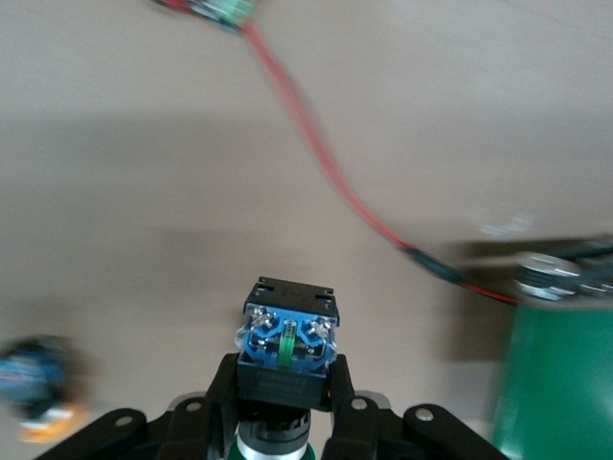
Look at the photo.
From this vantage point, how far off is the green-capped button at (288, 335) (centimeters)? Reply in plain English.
Relative to the camera, the green-capped button at (288, 335) sits at a depth of 13.6 cm.
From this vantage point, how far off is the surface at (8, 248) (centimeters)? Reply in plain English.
Relative to the camera, the surface at (8, 248) sits at a depth of 27.1 cm.
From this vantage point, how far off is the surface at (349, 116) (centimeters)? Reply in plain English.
Relative to the camera, the surface at (349, 116) sits at a depth of 25.0 cm.
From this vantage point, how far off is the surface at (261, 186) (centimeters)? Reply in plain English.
Relative to the camera, the surface at (261, 186) sits at a depth of 26.4 cm.
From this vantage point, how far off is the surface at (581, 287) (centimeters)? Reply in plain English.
Relative to the camera, the surface at (581, 287) sits at a depth of 23.3 cm.
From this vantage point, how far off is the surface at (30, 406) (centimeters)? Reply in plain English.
Relative to the camera, the surface at (30, 406) sits at a depth of 29.4 cm.
